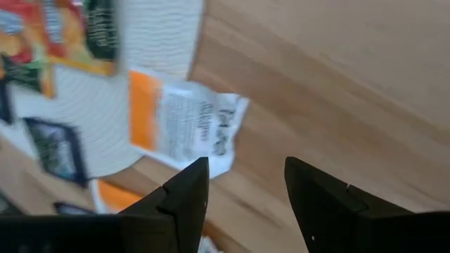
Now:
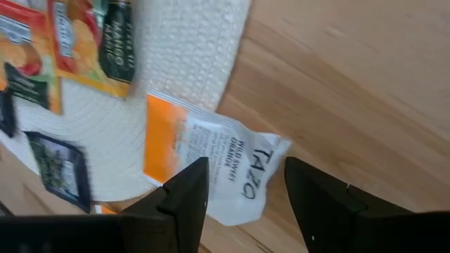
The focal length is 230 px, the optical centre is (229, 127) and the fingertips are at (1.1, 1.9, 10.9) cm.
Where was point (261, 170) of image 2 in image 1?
[227, 127]
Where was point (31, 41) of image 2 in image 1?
[23, 30]
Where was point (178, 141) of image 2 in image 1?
[157, 110]
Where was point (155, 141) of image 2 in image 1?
[138, 112]
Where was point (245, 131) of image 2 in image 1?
[211, 94]
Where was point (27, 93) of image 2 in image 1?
[22, 81]
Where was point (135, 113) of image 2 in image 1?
[119, 89]
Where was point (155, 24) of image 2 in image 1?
[132, 7]
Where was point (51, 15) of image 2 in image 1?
[40, 6]
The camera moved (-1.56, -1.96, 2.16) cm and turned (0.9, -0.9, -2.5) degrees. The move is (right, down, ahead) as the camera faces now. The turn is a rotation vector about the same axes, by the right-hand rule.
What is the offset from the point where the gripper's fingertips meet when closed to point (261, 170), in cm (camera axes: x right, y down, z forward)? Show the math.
Match in image 1: (227, 127)
Lens distortion: small
Without the rotation = (227, 127) rotated by (-0.9, 0.9, 2.5) degrees = (231, 131)
Disparity in y = 131 − 170 = -39 px
Pixels from centre = 131 − 127 = 4 px
Depth = (focal length × move down − pixels from centre × move ahead) / disparity = (230 × (-1.96) − 4 × 2.16) / (-39) = (-450.8 − 8.64) / (-39) = -459.44 / (-39) = 11.8 cm
Right of the camera = (x − centre x) × depth / focal length = (261 − 229) × 11.8 / 230 = 1.6 cm
Down from the camera = (y − centre y) × depth / focal length = (170 − 127) × 11.8 / 230 = 2.2 cm
Offset = (right, down, depth) − fingertips = (1.6, 2.2, 11.8) − (1.1, 1.9, 10.9) = (0.5, 0.3, 0.9) cm
Between the fingers? maybe
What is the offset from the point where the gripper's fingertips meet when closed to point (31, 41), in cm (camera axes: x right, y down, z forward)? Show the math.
Match in image 1: (23, 30)
Lens distortion: small
Without the rotation = (23, 30) rotated by (-0.9, 0.9, 2.5) degrees = (35, 27)
Disparity in y = 27 − 41 = -14 px
Pixels from centre = 27 − 127 = -100 px
Depth = (focal length × move down − pixels from centre × move ahead) / disparity = (230 × (-1.96) − (-100) × 2.16) / (-14) = (-450.8 − (-216)) / (-14) = -234.8 / (-14) = 16.8 cm
Right of the camera ≈ -14.7 cm
Down from the camera ≈ -6.4 cm
Offset = (right, down, depth) − fingertips = (-14.7, -6.4, 16.8) − (1.1, 1.9, 10.9) = (-15.8, -8.3, 5.9) cm
Between the fingers? no
